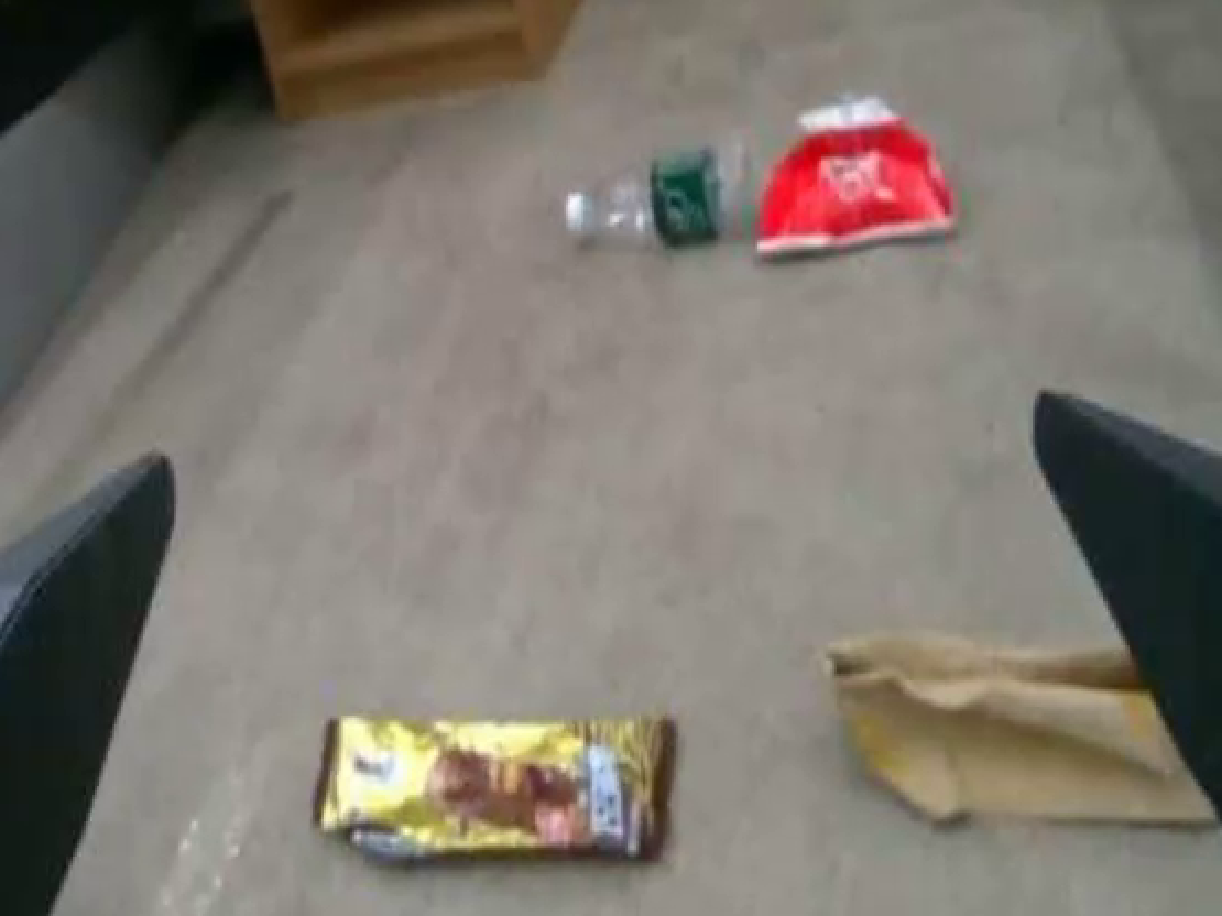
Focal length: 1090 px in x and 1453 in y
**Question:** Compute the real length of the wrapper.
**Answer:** about 20.3 centimetres

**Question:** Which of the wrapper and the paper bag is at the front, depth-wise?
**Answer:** the paper bag

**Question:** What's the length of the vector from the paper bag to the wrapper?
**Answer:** about 26.4 centimetres

